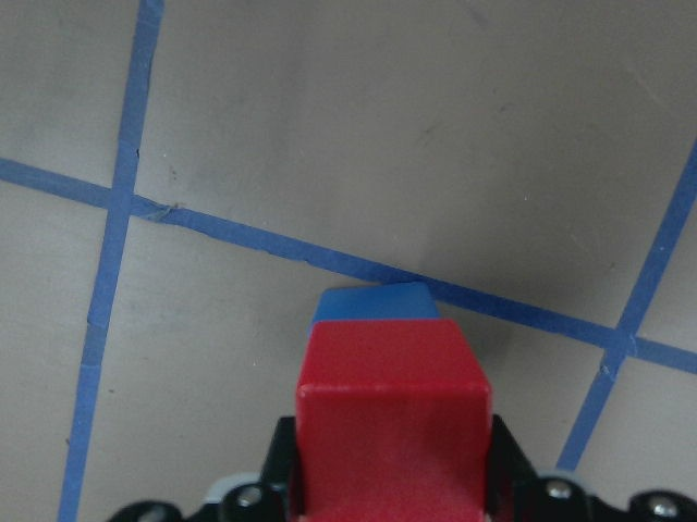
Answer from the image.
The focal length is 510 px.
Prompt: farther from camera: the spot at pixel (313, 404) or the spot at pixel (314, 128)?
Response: spot at pixel (314, 128)

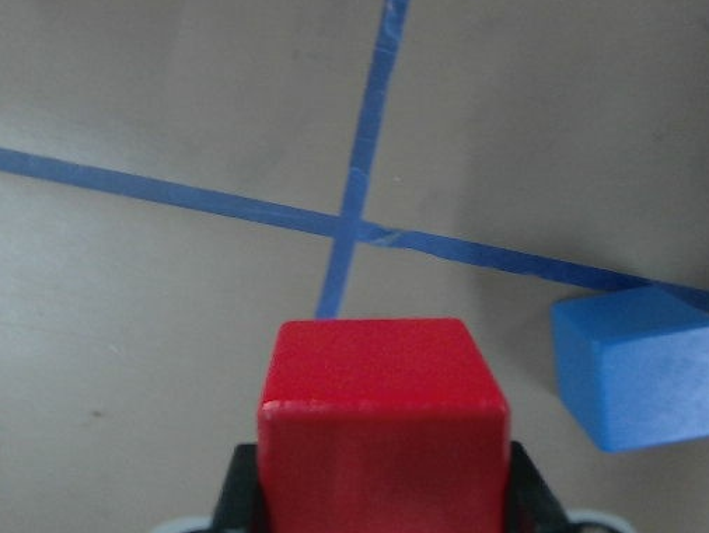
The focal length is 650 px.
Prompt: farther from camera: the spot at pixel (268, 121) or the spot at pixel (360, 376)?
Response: spot at pixel (268, 121)

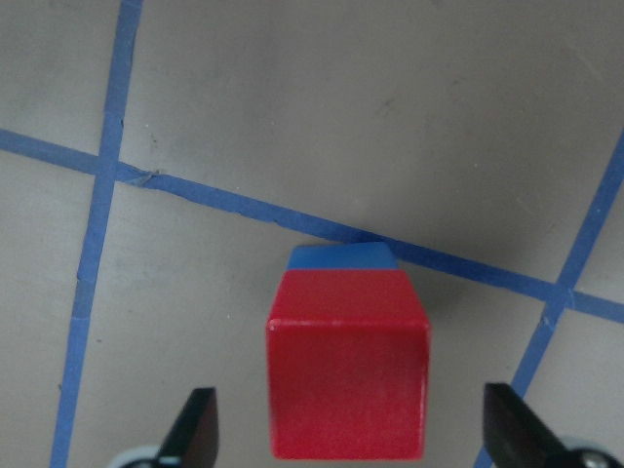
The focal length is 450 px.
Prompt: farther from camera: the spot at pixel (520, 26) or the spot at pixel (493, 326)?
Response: spot at pixel (493, 326)

